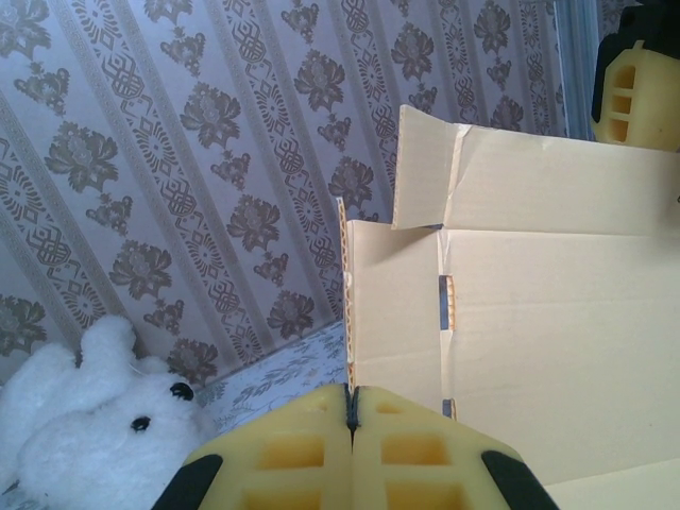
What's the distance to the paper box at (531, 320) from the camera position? 16.5 cm.
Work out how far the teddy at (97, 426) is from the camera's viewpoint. 31.7 cm.
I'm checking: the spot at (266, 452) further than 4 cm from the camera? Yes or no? Yes.
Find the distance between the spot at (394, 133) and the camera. 57.1 cm.
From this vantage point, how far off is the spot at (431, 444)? 7.1 cm.
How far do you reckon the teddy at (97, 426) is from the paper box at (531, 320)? 32.4 cm.
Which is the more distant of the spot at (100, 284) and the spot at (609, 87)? The spot at (100, 284).
